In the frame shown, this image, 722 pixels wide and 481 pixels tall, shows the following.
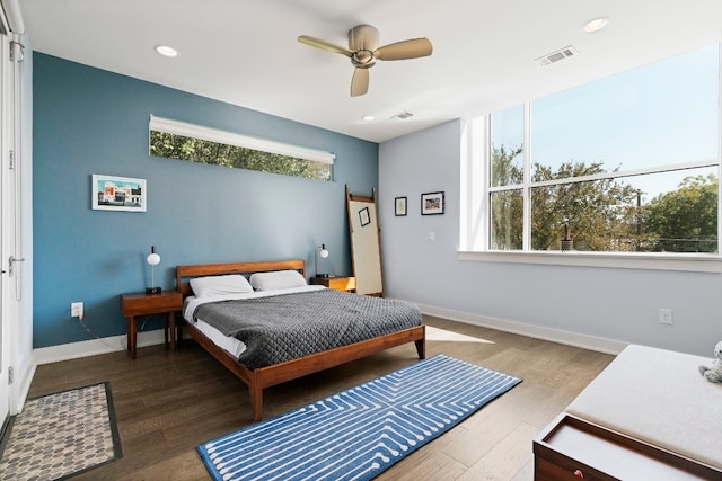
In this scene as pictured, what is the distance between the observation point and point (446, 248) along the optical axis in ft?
15.6

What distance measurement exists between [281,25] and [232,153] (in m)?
1.91

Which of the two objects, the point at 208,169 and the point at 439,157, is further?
the point at 439,157

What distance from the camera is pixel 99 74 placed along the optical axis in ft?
10.7

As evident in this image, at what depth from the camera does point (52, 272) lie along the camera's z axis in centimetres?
303

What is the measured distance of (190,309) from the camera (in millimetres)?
3215

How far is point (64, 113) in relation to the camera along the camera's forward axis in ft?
10.1

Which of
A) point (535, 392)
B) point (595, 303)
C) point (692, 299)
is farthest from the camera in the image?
point (595, 303)

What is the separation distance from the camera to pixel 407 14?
7.94ft

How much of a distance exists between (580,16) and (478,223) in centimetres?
266

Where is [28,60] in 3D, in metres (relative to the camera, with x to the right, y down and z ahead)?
(-2.74, -1.49, 2.82)

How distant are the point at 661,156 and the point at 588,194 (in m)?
0.67

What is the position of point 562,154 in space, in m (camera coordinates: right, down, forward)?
(2.28, -0.97, 3.88)

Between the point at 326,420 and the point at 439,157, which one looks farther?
the point at 439,157

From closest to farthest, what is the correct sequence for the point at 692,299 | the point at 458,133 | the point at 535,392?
the point at 535,392 → the point at 692,299 → the point at 458,133

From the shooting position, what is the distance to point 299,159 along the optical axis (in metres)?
4.71

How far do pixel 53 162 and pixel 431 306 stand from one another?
4501mm

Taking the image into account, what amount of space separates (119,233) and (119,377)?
1412 mm

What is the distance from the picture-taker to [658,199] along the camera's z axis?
3225 mm

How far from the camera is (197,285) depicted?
3.53m

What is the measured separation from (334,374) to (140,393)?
4.56 ft

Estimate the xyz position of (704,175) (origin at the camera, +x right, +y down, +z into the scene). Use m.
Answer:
(2.99, -0.57, 2.98)

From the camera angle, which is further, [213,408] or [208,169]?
[208,169]
